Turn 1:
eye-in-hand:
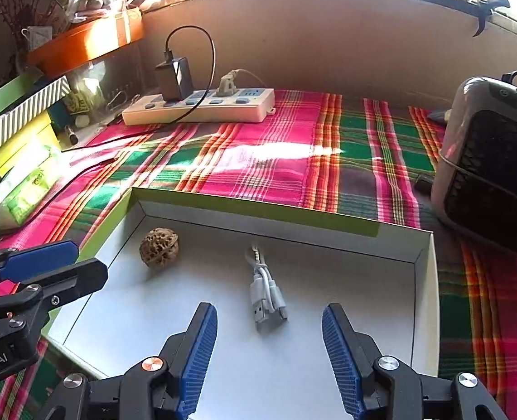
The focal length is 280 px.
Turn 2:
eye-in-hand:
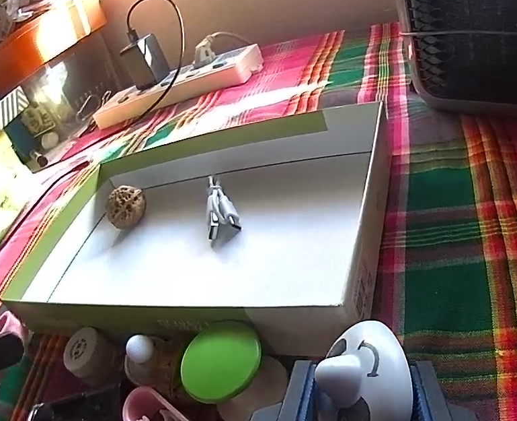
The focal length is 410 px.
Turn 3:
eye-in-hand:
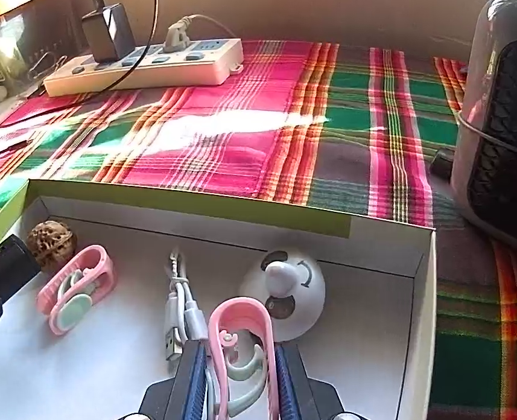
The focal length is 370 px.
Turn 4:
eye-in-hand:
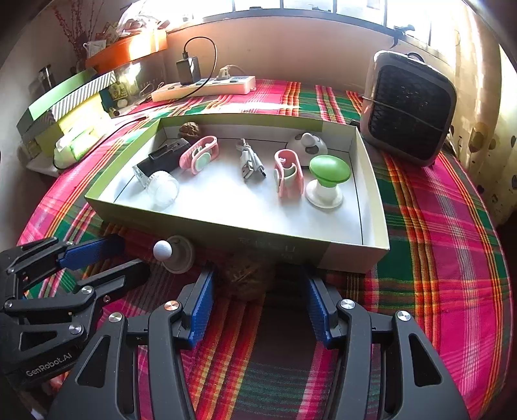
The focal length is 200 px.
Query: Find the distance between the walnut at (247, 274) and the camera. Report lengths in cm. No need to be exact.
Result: 10 cm.
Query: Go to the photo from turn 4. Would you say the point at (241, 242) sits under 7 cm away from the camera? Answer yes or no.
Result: No.
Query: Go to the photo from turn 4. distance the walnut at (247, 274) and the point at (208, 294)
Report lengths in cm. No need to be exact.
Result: 2 cm.
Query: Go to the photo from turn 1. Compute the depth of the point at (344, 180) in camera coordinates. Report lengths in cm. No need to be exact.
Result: 26 cm.
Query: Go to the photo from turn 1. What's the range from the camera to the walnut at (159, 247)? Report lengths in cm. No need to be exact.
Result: 19 cm.
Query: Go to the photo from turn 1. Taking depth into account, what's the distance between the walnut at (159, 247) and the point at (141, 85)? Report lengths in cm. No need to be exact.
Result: 54 cm.
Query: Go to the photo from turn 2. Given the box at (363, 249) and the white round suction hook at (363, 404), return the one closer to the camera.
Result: The white round suction hook.
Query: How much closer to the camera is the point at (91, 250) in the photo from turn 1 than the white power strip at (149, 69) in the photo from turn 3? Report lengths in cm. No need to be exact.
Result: 17 cm.
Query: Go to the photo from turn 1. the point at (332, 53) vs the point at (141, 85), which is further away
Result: The point at (141, 85).
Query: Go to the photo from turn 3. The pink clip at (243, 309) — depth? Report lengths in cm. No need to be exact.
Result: 12 cm.
